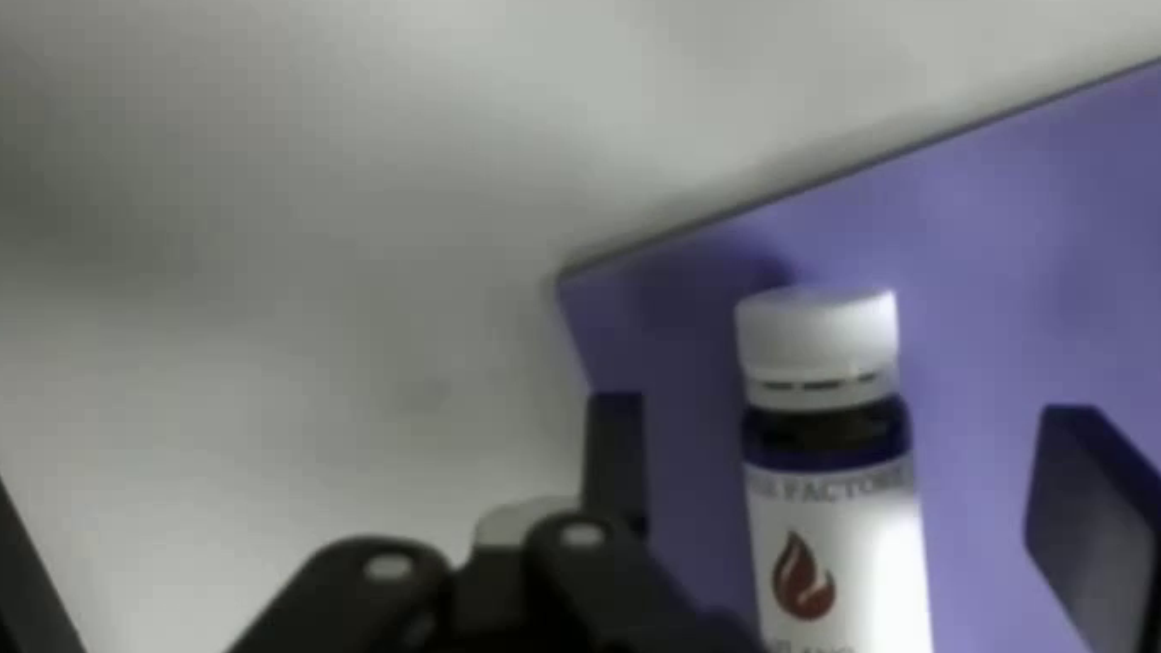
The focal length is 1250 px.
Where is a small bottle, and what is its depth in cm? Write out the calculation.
Position in the image: (842, 591)
Endpoints: (747, 524), (920, 509)
Span in pixels = sqrt((920 - 747)^2 + (524 - 509)^2) = 174 px
True span: about 2.2 cm
Distance = focal length * true span / span in pixels = 1250 * 2.2 / 174 = 15.8 cm
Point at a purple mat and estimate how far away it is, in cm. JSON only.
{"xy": [1160, 262], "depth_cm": 17.8}
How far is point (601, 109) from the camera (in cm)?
17.3
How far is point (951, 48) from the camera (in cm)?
17.3
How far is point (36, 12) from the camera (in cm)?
17.0
